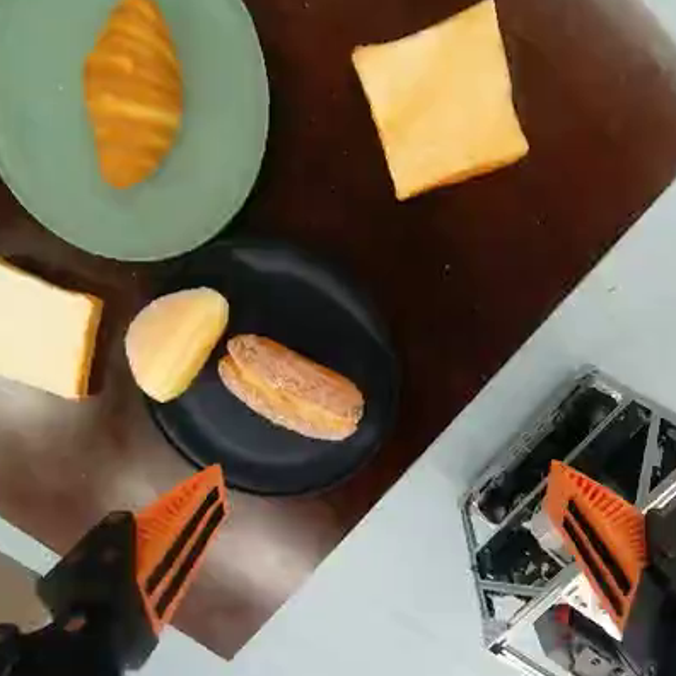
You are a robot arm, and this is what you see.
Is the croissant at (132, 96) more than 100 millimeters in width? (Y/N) N.
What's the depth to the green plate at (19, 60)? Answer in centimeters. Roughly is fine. About 33 centimeters.
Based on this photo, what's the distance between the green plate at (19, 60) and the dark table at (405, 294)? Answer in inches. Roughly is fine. About 15 inches.
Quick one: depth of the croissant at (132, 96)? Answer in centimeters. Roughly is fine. About 33 centimeters.
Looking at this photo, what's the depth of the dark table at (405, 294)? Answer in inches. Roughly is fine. About 15 inches.
